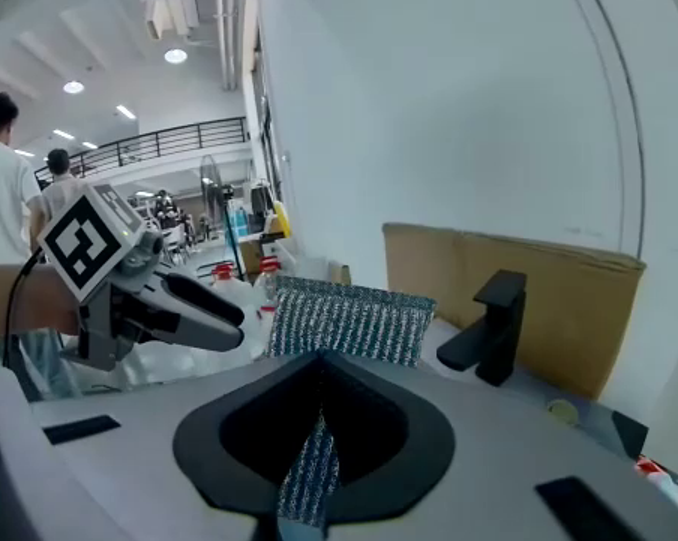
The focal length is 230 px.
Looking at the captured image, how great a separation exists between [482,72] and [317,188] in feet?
3.355

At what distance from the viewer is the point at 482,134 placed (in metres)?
0.329

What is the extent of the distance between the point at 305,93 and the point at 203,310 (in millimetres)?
1318

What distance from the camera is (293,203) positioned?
1.814 m

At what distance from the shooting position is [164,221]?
10.952ft

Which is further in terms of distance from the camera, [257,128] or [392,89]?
[257,128]

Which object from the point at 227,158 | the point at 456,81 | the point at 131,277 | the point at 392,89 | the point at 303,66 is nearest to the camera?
the point at 131,277

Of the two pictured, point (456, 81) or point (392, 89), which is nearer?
point (456, 81)

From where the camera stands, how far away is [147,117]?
309.6 centimetres

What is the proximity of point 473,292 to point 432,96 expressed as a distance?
0.423 metres

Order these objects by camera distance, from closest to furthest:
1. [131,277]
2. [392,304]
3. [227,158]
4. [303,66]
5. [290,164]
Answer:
[392,304] < [131,277] < [303,66] < [290,164] < [227,158]

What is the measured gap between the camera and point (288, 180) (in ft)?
5.776

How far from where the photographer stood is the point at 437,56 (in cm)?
32.9

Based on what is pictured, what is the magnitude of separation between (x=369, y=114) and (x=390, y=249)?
0.429 m

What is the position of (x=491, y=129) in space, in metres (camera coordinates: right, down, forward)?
(0.271, -0.237, 0.310)

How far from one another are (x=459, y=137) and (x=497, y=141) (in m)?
0.084

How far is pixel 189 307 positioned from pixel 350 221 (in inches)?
31.52

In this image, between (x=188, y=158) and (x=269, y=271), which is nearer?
(x=269, y=271)

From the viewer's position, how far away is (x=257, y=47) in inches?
104.05

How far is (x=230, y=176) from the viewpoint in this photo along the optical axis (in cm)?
434.5

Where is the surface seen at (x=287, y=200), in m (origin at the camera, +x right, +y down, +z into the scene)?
(-0.473, -0.637, 1.968)

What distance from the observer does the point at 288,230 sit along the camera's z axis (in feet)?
7.108

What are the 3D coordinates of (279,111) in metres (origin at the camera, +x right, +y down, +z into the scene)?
(-0.487, -1.295, 1.554)
